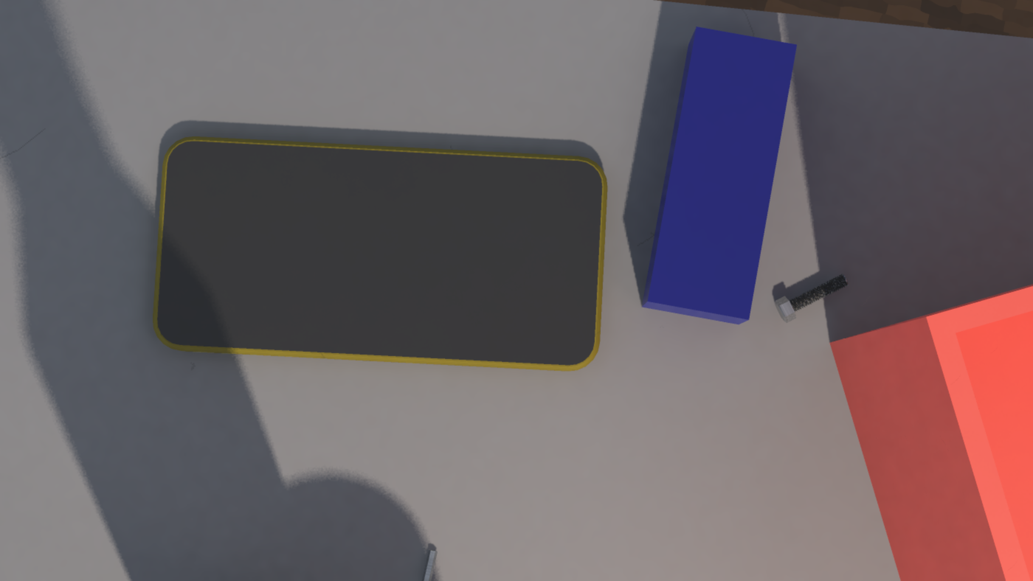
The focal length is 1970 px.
Estimate the true distance between the block at pixel (x=719, y=176) and the bolt at pixel (x=809, y=298). (in centimeters) Answer: 6.0 centimetres
In this picture, how far from the camera is the bolt at pixel (x=809, y=298)? (in centimeters) Answer: 71.1 centimetres
Give me the range from the camera to the phone at pixel (x=380, y=254). (in centimeters) Answer: 70.9 centimetres
How far is point (x=902, y=339) located from the phone at pixel (x=380, y=254)? (in centimeters) Answer: 20.7 centimetres
Pick the nearer of point (x=417, y=359) and point (x=902, y=339). Answer: point (x=902, y=339)
